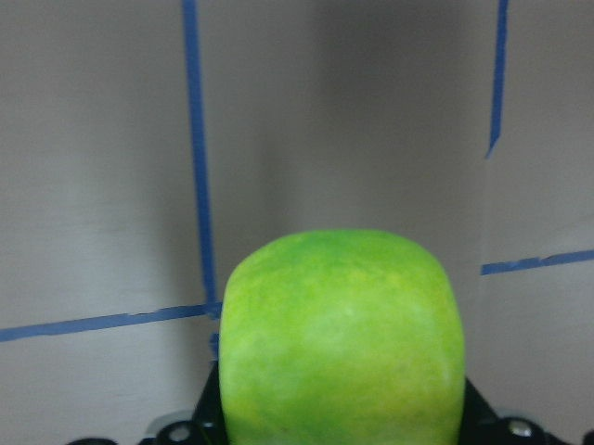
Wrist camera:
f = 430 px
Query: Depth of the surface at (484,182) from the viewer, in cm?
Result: Roughly 37.1 cm.
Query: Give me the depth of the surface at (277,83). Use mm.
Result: Roughly 321 mm.
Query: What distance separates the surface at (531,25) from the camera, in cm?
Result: Roughly 35.0 cm.
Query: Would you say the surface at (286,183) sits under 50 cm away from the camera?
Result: Yes.
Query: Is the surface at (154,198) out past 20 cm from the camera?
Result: Yes.
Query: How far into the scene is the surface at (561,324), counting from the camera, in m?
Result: Roughly 0.419 m.
